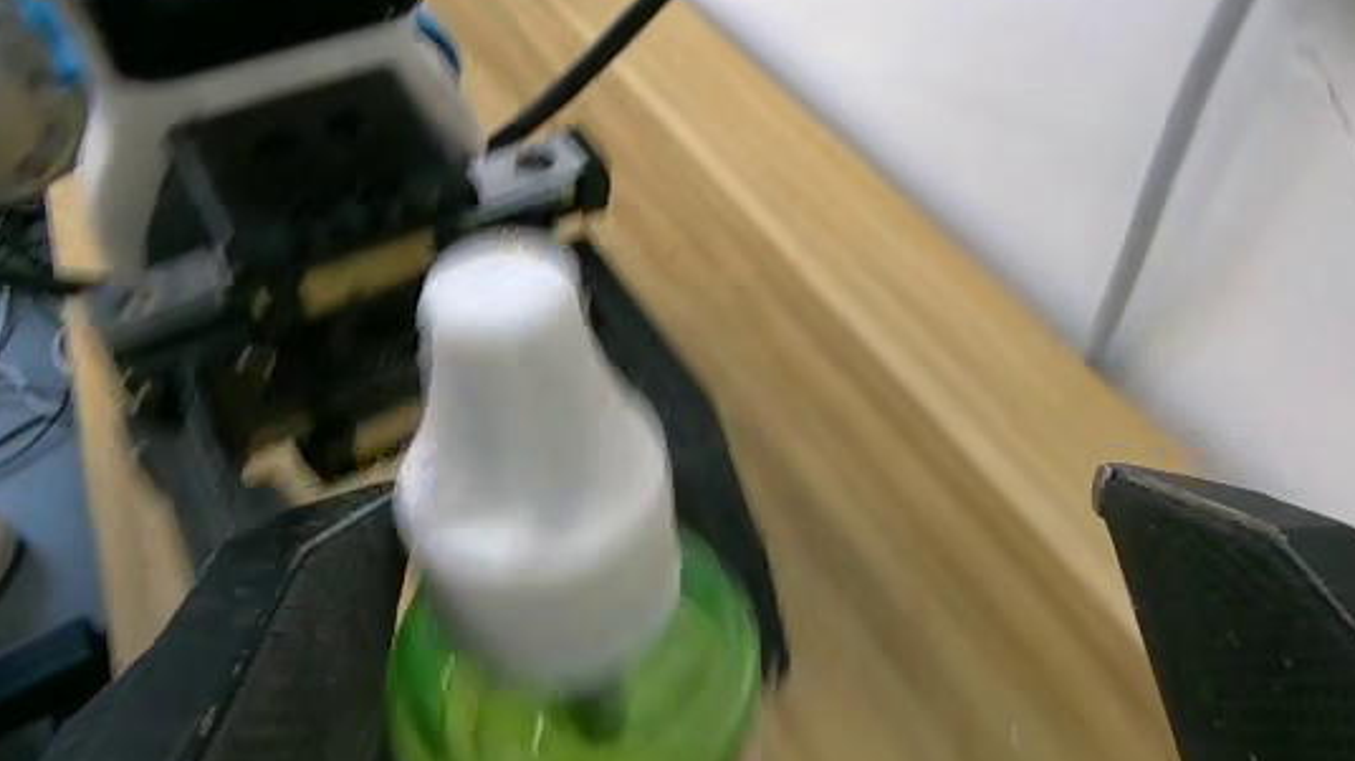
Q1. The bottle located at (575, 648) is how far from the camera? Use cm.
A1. About 9.1 cm

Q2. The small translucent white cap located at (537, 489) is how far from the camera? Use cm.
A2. About 8.3 cm

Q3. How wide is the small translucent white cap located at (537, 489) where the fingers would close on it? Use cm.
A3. About 2.5 cm

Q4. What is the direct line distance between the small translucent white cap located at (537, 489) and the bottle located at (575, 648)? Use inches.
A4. About 0.7 in

